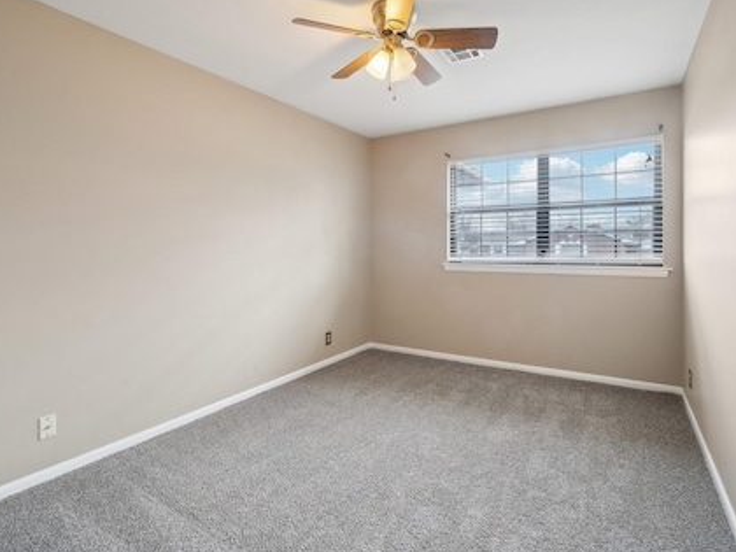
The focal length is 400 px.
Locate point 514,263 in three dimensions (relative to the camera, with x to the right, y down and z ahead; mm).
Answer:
(1435, -139, 3827)

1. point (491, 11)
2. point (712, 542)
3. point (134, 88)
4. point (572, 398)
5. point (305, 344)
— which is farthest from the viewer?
point (305, 344)

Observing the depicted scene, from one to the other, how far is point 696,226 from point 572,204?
1.17 metres

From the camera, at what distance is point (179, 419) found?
2851 mm

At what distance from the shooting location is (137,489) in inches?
84.8

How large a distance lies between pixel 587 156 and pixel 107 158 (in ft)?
12.0

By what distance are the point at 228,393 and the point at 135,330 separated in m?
0.90

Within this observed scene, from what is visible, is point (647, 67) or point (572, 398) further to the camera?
point (572, 398)

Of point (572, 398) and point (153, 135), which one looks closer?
point (153, 135)

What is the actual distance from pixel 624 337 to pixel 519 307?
0.86 meters

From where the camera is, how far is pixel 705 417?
7.36 feet

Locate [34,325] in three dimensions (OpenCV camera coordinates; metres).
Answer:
(-1.72, 0.24, 2.15)

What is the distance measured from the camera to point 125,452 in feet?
8.25

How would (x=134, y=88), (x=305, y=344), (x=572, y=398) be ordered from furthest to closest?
(x=305, y=344) > (x=572, y=398) > (x=134, y=88)

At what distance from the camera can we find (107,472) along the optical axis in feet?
7.60

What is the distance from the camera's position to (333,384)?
3.59m

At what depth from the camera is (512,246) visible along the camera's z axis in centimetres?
385

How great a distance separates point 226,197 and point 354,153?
67.5 inches

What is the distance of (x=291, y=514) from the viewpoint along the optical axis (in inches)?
76.5

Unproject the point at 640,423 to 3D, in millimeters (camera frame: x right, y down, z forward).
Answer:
(1823, 963, 2679)

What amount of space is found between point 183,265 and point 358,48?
1.88 meters

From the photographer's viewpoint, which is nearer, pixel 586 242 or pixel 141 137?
pixel 141 137

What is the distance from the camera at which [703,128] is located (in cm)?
212
